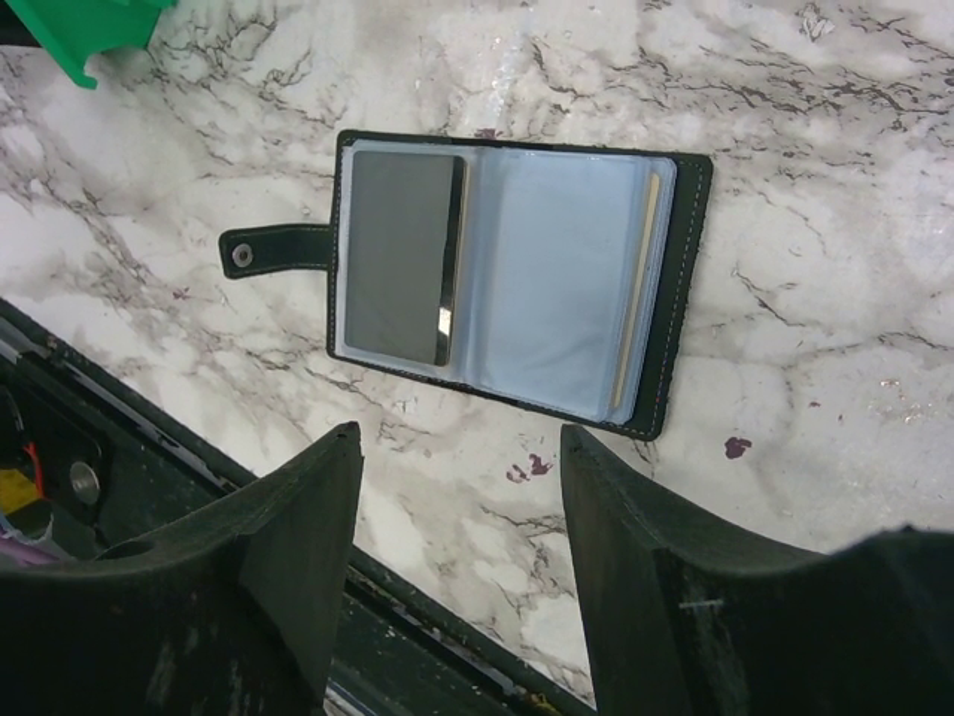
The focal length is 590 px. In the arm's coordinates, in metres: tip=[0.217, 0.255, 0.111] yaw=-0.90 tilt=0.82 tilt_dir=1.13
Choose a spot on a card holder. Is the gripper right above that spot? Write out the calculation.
Card holder: pixel (512, 272)
Going straight down, the gripper lands at: (562, 381)
Gap right in the image ≈ -0.020 m
Gap up in the image ≈ 0.041 m
Image right, in the arm's axes = (cos(yaw), sin(yaw)) = (cos(-0.90), sin(-0.90)) = (0.622, -0.783)
Image up, in the arm's axes = (-sin(yaw), cos(yaw)) = (0.783, 0.622)
Move = gap right × image right + gap up × image up = -0.020 × (0.622, -0.783) + 0.041 × (0.783, 0.622) = (0.020, 0.041) m
New position = tip + move = (0.217, 0.255) + (0.020, 0.041) = (0.237, 0.296) m
Length of the move = √(0.020² + 0.041²) = 0.046 m
Lined up (within 0.02 m)? 0.046 ≥ 0.02, so no
